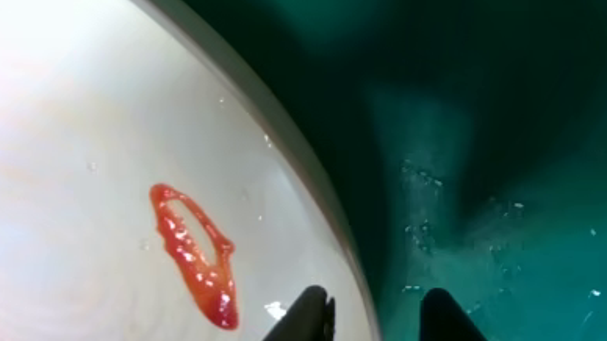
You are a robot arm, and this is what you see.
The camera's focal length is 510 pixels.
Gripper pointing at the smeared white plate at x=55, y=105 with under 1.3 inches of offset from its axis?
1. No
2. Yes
1. No
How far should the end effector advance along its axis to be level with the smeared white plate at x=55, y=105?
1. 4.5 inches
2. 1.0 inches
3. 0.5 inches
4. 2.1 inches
2. 1.0 inches
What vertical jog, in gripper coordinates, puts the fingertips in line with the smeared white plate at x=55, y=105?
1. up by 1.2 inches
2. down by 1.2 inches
1. up by 1.2 inches
